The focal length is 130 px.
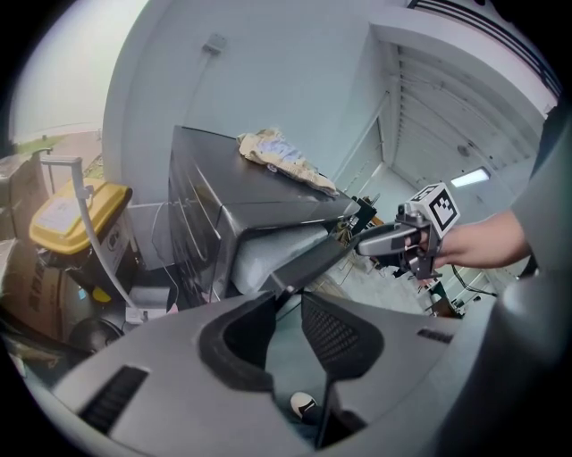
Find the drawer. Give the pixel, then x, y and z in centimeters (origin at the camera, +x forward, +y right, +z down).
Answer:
(267, 253), at (14.3, -2.1, 2.9)

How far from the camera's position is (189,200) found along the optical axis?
177 millimetres

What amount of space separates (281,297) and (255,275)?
0.05 meters

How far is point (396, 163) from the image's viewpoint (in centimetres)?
414.6

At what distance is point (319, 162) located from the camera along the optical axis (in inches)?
56.98

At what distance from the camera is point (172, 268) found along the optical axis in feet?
2.35

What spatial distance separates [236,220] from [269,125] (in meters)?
0.92

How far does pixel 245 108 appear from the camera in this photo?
57.3 centimetres

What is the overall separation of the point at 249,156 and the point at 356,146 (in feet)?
6.90

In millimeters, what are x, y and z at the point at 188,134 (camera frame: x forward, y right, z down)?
(257, -254, -240)

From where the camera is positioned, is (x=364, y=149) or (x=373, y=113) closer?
(x=373, y=113)

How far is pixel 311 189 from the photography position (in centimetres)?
31.6

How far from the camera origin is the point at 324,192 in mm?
354

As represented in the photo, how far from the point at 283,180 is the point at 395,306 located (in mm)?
3321

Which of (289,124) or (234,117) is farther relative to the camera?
(289,124)

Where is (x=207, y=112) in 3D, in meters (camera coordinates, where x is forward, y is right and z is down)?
(0.478, -0.386, -0.560)

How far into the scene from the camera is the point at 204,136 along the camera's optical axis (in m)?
0.30

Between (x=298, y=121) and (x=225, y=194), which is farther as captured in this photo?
(x=298, y=121)
